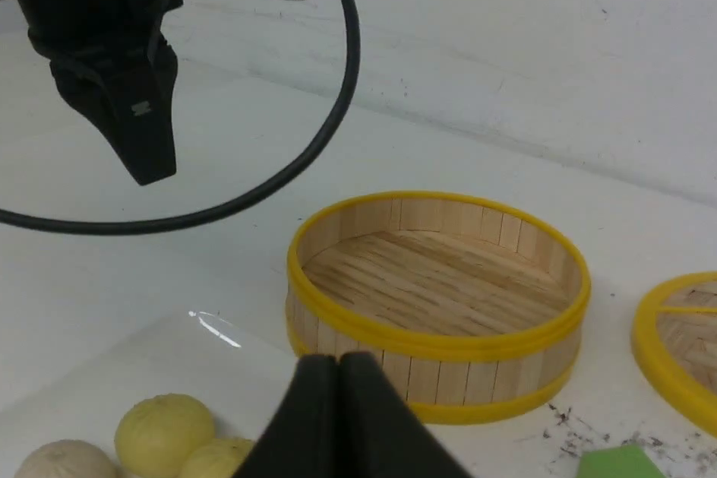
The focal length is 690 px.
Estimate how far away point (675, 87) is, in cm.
74.4
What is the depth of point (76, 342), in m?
0.520
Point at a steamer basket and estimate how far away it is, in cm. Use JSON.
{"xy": [440, 283], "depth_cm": 55.2}
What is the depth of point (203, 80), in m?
1.181
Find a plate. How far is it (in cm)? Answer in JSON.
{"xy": [194, 356], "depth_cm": 49.1}
